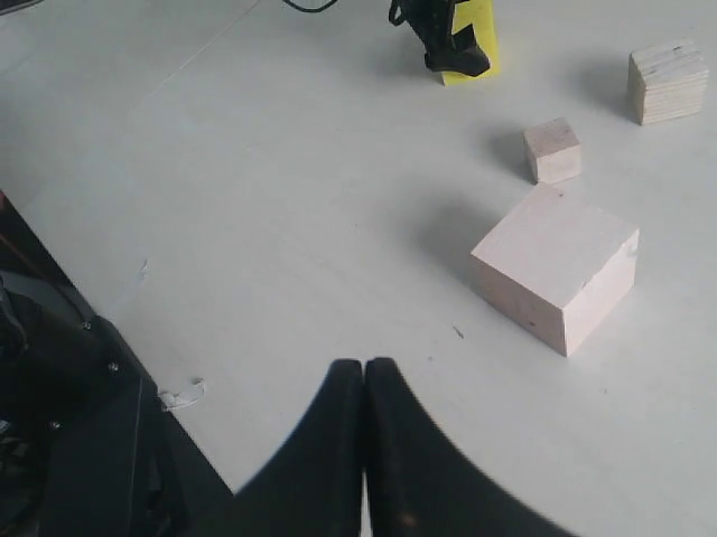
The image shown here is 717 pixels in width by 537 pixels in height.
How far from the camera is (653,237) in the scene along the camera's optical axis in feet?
1.477

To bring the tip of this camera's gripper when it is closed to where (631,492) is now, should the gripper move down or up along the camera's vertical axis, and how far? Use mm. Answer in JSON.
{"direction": "down", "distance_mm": 124}

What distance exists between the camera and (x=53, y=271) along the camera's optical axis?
0.720 m

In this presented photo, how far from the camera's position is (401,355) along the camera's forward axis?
46.4 cm

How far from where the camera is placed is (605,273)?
1.225 feet

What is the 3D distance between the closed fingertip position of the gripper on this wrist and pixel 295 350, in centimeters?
39.2

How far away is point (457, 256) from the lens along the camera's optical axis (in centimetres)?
50.1

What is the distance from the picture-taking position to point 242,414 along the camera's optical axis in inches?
19.04

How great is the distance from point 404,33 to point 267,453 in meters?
0.540

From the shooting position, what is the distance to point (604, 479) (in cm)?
36.7

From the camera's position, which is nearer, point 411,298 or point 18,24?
point 411,298

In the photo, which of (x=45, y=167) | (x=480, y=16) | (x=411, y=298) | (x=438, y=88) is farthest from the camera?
(x=45, y=167)

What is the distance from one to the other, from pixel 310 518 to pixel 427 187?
1.680ft

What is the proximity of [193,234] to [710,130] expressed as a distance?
529 mm

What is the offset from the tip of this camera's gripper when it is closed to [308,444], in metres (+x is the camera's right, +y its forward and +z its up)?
(-0.009, -0.038, 0.005)

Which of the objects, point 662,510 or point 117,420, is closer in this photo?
point 662,510

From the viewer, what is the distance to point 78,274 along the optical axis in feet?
2.180

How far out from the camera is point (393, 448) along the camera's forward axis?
0.081 meters

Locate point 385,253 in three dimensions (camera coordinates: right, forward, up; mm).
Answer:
(28, 531, -6)

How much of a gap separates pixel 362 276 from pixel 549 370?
0.187 meters

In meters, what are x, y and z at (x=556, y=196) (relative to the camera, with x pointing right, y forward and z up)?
(0.146, 0.406, 0.037)

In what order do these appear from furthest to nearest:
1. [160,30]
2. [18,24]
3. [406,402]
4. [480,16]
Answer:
[18,24] → [160,30] → [480,16] → [406,402]

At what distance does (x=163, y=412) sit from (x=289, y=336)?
0.138m

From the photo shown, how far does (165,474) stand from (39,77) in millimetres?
812

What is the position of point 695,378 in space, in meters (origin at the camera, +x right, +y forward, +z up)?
(0.232, 0.382, -0.090)

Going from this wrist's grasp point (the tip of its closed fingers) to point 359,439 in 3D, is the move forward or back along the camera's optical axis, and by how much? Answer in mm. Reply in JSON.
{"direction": "back", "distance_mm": 29}

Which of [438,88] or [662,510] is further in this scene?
[438,88]
